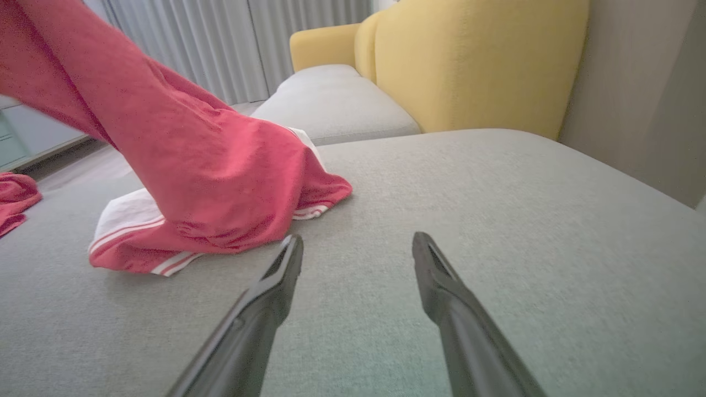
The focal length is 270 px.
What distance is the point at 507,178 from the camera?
0.321 m

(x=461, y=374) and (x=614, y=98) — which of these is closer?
(x=461, y=374)

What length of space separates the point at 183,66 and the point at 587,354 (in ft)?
14.252

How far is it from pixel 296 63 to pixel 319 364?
3.023 meters

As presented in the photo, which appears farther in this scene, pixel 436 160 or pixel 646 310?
pixel 436 160

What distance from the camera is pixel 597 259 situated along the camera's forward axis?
0.212 m

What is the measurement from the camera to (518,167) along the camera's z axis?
0.346 m

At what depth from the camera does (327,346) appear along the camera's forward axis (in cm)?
18.2

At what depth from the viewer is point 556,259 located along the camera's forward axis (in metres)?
0.216

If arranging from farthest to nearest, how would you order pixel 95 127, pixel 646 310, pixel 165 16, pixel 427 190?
1. pixel 165 16
2. pixel 427 190
3. pixel 95 127
4. pixel 646 310

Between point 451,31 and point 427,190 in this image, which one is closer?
point 427,190

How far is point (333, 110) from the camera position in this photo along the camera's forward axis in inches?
31.67

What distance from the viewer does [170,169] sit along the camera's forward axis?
0.218 metres

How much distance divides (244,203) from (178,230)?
0.060 m

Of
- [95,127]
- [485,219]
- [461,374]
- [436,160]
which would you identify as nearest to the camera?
[461,374]

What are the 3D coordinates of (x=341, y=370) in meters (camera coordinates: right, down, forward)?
(-0.007, 0.095, 0.171)

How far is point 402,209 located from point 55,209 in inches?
19.96

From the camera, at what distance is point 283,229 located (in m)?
0.255

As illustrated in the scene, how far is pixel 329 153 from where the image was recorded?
44.0cm

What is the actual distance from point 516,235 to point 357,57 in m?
2.415

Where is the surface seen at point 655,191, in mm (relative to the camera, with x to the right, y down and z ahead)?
(340, -33, 290)

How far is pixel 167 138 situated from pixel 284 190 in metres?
0.101

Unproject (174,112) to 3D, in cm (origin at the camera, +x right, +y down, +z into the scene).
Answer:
(-14.5, -8.7, 21.6)
